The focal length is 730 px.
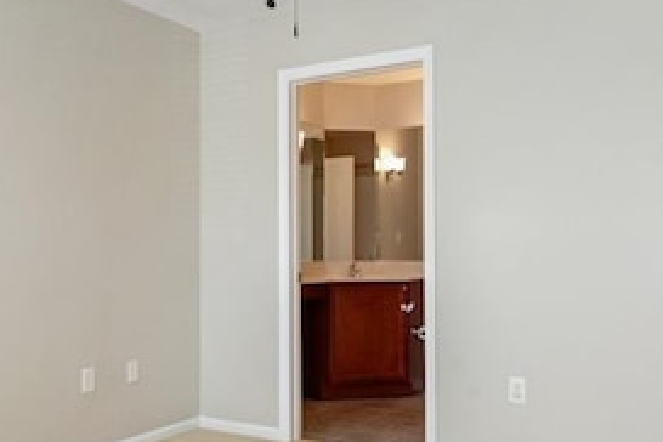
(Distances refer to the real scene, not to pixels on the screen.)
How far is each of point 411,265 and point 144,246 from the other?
2.73 metres

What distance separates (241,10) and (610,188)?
219cm

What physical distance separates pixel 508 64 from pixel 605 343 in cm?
137

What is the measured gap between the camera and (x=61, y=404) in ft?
11.3

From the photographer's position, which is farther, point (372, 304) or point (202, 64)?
point (372, 304)

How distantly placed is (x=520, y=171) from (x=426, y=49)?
0.79 meters

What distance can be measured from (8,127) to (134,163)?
0.82 meters

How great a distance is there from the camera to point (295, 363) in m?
4.16

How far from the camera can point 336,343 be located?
5205mm

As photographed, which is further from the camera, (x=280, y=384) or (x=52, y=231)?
(x=280, y=384)

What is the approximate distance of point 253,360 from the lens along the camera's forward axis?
423cm

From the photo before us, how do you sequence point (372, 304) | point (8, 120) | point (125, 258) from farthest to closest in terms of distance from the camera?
point (372, 304)
point (125, 258)
point (8, 120)

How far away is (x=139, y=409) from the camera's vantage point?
391 cm

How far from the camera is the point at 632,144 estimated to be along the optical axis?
329cm

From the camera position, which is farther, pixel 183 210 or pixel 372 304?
pixel 372 304

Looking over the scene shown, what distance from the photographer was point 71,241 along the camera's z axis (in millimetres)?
3532

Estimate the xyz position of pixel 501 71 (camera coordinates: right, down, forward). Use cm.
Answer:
(80, -71, 358)

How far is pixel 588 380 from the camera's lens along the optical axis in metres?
3.34

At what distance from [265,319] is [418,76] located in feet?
9.91

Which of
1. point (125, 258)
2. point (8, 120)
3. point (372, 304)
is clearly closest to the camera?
point (8, 120)

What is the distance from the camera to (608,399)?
3.30m

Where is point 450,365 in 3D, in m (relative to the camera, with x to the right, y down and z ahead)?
(0.58, 0.72, 3.65)

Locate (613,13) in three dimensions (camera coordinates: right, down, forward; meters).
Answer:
(1.23, -0.91, 3.35)
